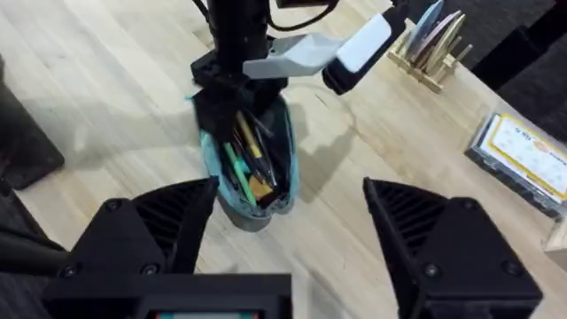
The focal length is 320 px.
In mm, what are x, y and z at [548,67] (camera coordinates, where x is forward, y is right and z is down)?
(2074, 1675, -559)

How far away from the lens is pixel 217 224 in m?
0.469

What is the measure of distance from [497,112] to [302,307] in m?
0.495

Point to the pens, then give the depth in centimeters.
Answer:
(239, 172), 46.7 centimeters

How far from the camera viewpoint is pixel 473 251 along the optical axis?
0.383 feet

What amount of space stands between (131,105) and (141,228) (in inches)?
17.35

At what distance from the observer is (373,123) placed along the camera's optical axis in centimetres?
58.8

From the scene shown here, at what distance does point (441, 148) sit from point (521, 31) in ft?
3.576

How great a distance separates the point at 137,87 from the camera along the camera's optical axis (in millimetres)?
530

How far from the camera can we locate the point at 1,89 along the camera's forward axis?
479 millimetres

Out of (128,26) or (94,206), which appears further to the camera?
(128,26)

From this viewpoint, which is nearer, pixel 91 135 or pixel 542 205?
pixel 91 135

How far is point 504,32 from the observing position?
84.74 inches

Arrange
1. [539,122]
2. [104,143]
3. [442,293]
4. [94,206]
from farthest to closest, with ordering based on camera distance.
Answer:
[539,122], [104,143], [94,206], [442,293]

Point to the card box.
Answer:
[522, 155]

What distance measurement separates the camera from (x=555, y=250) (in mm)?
531

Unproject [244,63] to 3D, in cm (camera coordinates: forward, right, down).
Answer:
(32.9, -4.3, -9.3)

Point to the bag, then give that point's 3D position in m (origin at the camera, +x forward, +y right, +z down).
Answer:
(287, 177), at (0.459, 0.000, 0.032)

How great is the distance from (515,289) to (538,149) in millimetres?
618

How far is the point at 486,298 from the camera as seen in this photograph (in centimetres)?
10.2

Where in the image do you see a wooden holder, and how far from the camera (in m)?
[430, 66], 0.612 m
